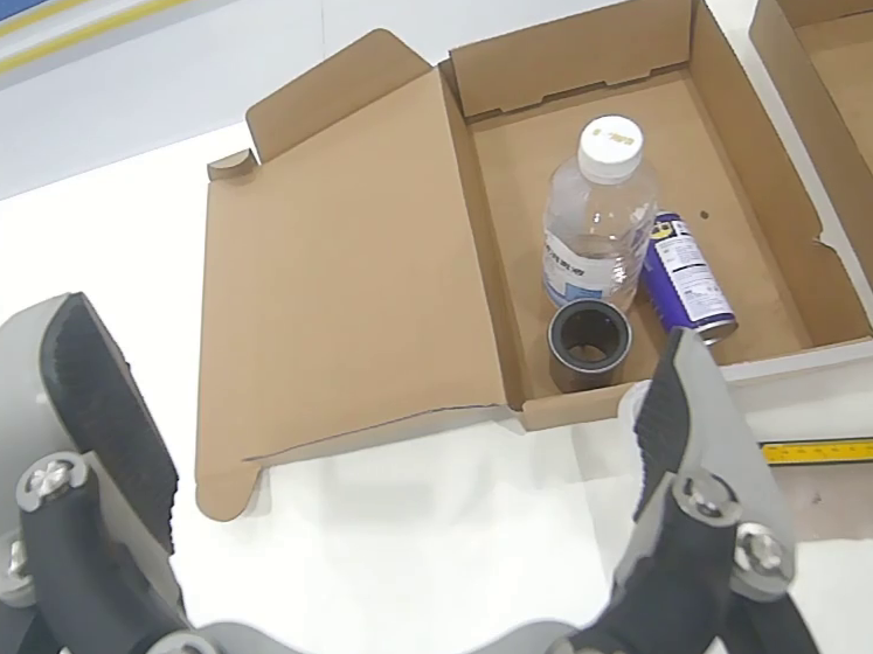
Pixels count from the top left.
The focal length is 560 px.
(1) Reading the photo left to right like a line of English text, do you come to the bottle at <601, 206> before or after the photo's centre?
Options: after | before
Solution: after
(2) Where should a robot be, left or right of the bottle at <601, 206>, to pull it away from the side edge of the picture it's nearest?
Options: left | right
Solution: left
